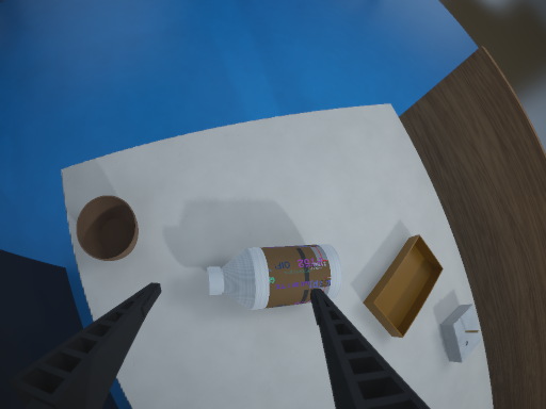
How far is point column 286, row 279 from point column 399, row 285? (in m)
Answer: 0.222 metres
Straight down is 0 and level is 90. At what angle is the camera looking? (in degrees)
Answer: 25°
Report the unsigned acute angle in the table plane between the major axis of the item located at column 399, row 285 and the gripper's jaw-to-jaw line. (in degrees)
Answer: 44°
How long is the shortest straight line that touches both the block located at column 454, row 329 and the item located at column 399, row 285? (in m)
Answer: 0.080 metres
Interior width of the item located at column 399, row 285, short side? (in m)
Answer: 0.076 metres
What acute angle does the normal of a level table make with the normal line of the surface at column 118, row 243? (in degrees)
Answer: 0°
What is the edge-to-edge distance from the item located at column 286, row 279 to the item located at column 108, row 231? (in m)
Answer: 0.080 metres
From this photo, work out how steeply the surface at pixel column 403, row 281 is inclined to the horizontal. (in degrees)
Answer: 0°
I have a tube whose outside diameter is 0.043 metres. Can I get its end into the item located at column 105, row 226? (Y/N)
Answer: Y
